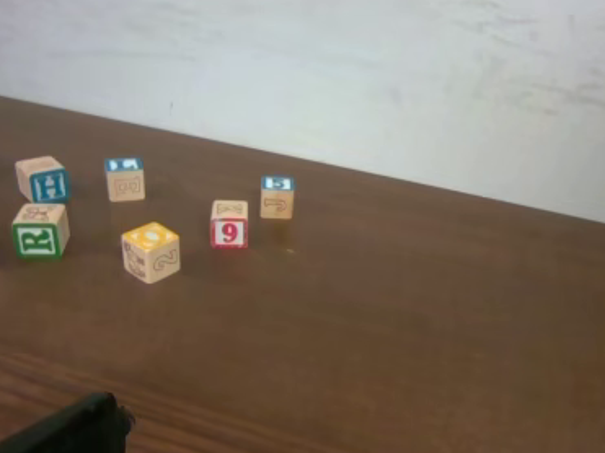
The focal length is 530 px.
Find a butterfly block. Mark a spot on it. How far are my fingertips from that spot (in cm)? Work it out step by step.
Where the fingertips would meet: pixel (372, 422), depth ~ 9.5 cm
Butterfly block: pixel (152, 261), depth ~ 38.5 cm
Ahead = object depth - fingertip depth = 38.5 - 9.5 = 29.0 cm
Right of the fingertips ~ -16.1 cm
Down from the fingertips ~ -1.1 cm
Straight-line distance = sqrt(ahead**2 + right**2 + down**2) = sqrt(29.0**2 + (-16.1)**2 + (-1.1)**2) = 33.2 cm
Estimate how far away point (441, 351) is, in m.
0.379
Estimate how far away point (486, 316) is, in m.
0.423
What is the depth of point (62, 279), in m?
0.381
